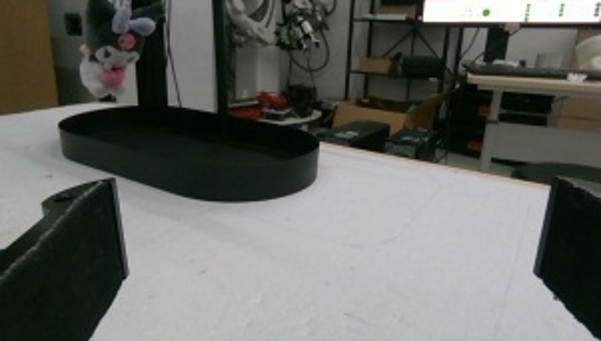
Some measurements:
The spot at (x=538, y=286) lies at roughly 24.5 cm from the camera.
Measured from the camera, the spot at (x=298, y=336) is 19.7 cm away.
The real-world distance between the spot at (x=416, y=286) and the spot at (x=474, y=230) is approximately 9.4 cm.
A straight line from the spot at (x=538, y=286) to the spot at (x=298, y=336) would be 14.2 cm long.
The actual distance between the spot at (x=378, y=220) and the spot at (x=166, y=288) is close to 16.0 cm.
